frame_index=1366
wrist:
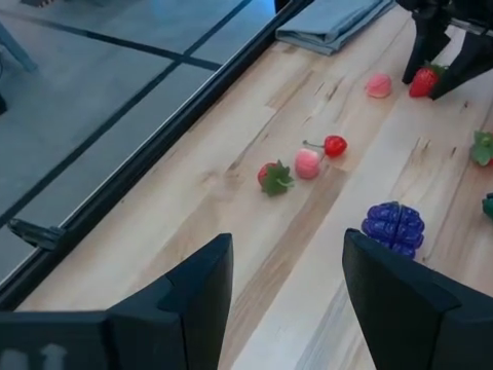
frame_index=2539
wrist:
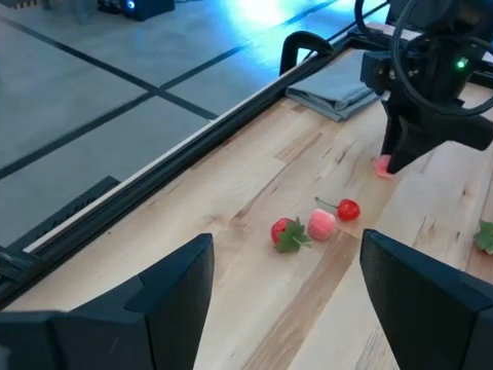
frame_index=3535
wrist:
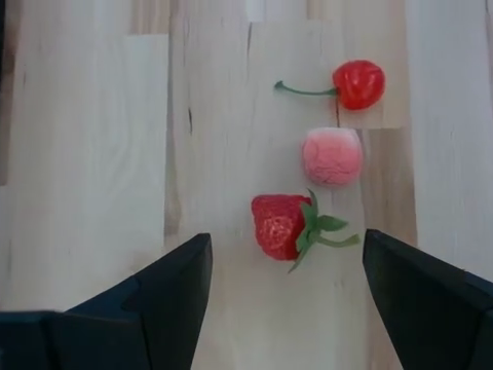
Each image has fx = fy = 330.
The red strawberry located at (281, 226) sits 35mm from the gripper's fingertips.
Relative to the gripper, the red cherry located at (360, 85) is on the right.
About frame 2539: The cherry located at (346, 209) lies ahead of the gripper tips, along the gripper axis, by 237mm.
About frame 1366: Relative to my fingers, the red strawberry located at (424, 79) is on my right.
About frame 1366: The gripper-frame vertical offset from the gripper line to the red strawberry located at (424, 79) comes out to 43mm up.
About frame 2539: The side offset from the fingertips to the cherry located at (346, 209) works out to 89mm right.
